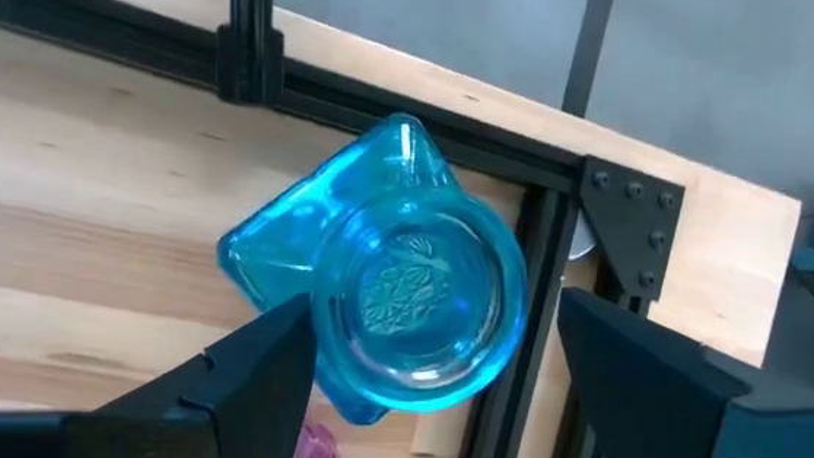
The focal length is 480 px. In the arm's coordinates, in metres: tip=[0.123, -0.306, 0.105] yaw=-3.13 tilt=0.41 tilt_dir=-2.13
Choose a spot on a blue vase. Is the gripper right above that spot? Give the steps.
Blue vase: pixel (409, 264)
Spot straight below the gripper: (440, 310)
Gap right in the picture ~ -0.008 m
Gap up in the picture ~ 0.011 m
Picture right, in the arm's axes = (cos(yaw), sin(yaw)) = (cos(-3.13), sin(-3.13)) = (-1.000, -0.012)
Picture up, in the arm's axes = (-sin(yaw), cos(yaw)) = (0.012, -1.000)
Move = gap right * picture right + gap up * picture up = -0.008 * (-1.000, -0.012) + 0.011 * (0.012, -1.000) = (0.008, -0.011) m
Target = tip + move = (0.123, -0.306) + (0.008, -0.011) = (0.131, -0.317) m
Distance to move = sqrt(0.008**2 + (-0.011)**2) = 0.014 m
Lined up (within 0.02 m)? 0.014 < 0.02, so yes
